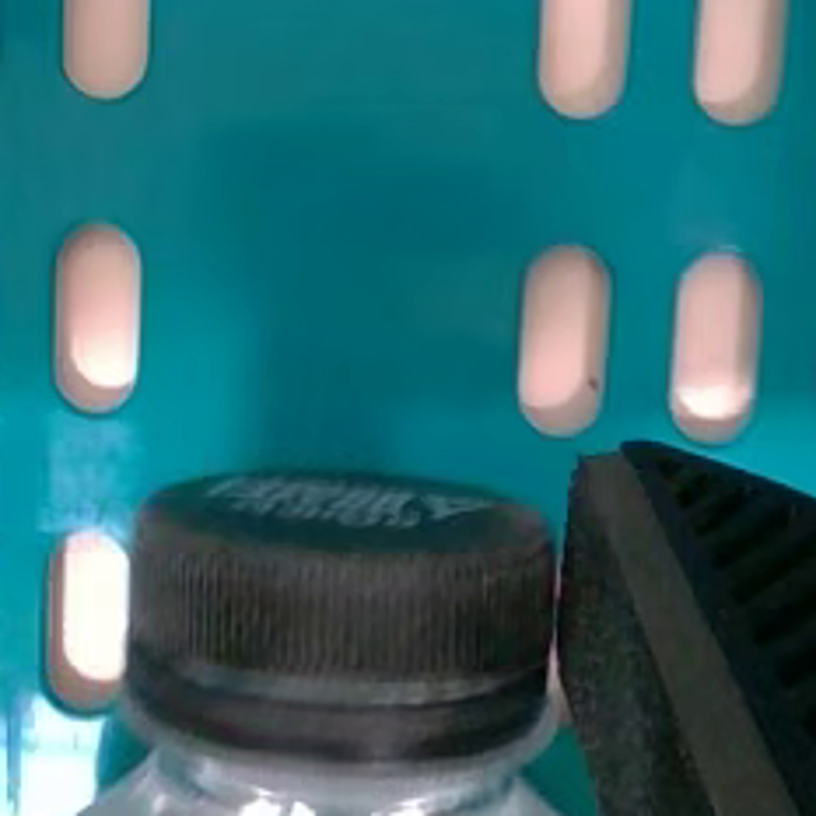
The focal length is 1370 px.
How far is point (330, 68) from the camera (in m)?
0.16
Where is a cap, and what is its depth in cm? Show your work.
Location: (316, 614)
Edges: (129, 611), (553, 625)
Apparent size = √((553 - 129)² + (625 - 611)²) = 424 px
Real size ≈ 3.7 cm
Depth = focal length · real size / apparent size = 1370 · 3.7 / 424 = 12.0 cm
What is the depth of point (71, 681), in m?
0.17
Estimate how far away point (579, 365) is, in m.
0.16
